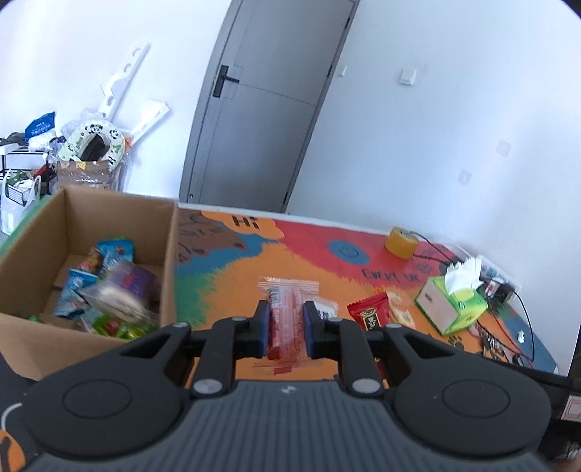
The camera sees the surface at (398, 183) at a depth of 3.8 ft.
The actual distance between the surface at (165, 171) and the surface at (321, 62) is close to 4.5 ft.
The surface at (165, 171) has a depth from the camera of 5.7 ft.
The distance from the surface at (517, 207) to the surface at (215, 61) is 5.9 ft.
